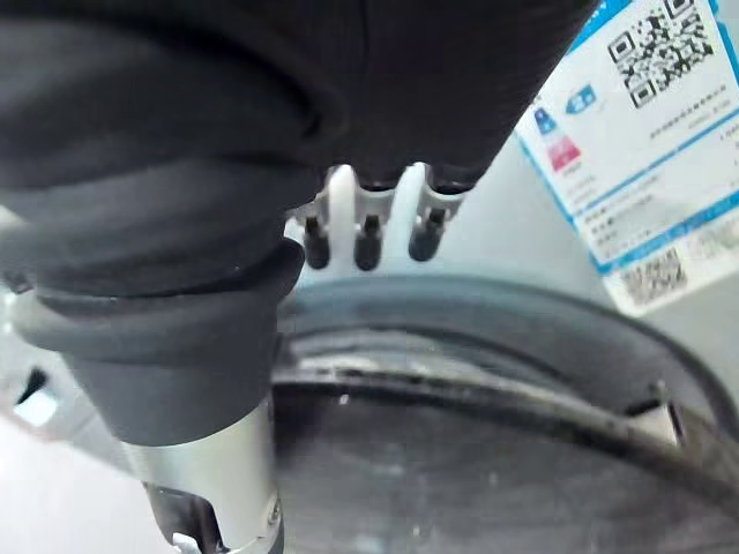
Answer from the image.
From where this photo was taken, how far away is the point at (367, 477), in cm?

About 15.0 centimetres

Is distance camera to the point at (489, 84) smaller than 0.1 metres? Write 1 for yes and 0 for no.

1

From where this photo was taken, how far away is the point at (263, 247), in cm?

About 6.1 centimetres

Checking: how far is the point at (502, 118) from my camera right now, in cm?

About 6.4 centimetres

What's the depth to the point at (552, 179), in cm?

About 13.9 centimetres

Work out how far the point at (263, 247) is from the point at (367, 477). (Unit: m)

About 0.126 metres

